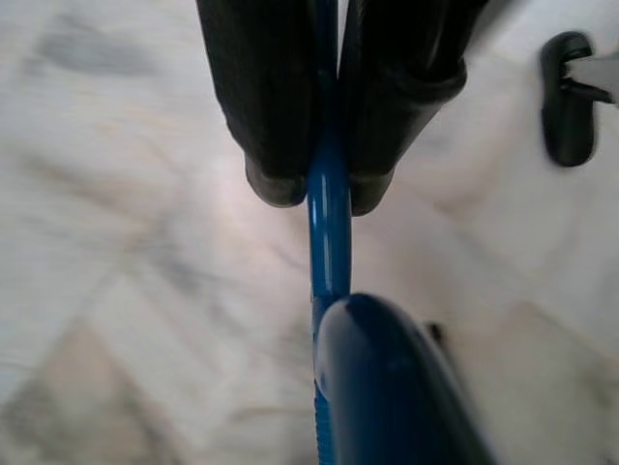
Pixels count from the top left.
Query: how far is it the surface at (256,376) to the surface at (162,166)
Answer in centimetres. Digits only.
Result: 36
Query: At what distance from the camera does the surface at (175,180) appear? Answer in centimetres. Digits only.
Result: 60
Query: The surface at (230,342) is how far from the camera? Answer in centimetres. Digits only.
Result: 61
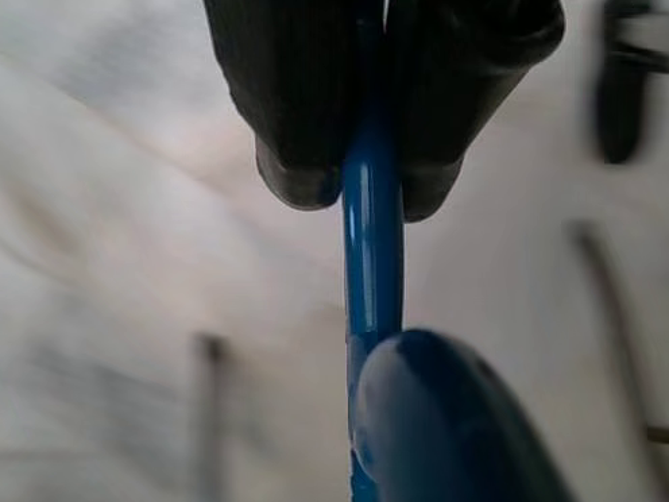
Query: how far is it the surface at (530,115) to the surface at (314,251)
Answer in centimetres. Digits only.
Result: 28
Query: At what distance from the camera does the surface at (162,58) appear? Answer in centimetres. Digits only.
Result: 59
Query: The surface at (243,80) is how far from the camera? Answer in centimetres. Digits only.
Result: 7
